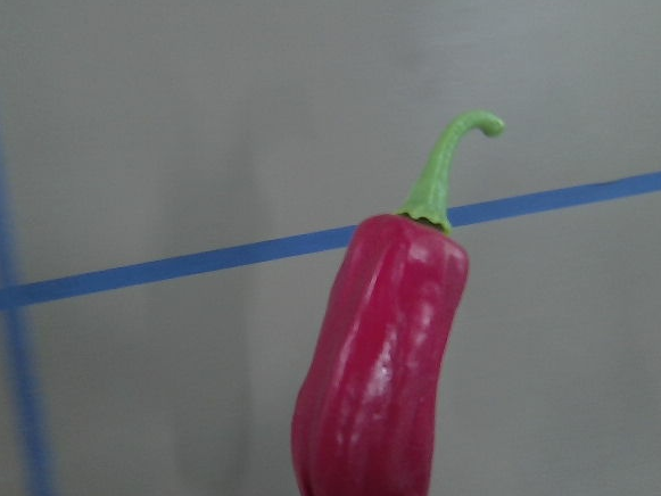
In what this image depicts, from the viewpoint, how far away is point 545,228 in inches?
10.58

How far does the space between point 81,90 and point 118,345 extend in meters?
0.13

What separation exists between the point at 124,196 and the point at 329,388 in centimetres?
17.8

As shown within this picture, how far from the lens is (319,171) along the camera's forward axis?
10.47 inches

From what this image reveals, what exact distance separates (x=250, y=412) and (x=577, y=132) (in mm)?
218

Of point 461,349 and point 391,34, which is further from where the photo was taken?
point 391,34

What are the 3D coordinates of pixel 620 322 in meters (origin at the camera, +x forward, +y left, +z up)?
(0.264, -0.144, -0.037)

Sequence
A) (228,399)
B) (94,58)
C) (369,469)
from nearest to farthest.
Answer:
(369,469), (228,399), (94,58)

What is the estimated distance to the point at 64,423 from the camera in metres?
0.24

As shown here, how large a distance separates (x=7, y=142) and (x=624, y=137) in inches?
12.38

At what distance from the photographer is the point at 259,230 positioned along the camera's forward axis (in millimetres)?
260

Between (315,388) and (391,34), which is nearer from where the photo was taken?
(315,388)

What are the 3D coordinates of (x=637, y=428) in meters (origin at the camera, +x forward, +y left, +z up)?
(0.256, -0.149, -0.088)

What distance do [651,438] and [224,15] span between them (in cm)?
30.1

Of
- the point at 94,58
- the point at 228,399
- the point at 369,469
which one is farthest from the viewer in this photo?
the point at 94,58

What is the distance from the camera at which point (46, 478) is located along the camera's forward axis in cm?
23.7

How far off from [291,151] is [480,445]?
0.17 meters

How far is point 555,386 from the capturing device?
257 mm

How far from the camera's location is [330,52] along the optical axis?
276mm

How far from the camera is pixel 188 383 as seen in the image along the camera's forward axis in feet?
0.81

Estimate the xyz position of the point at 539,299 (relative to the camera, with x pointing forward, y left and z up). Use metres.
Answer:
(0.263, -0.104, -0.026)

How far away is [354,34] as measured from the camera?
0.912 feet

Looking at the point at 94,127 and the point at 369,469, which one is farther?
the point at 94,127
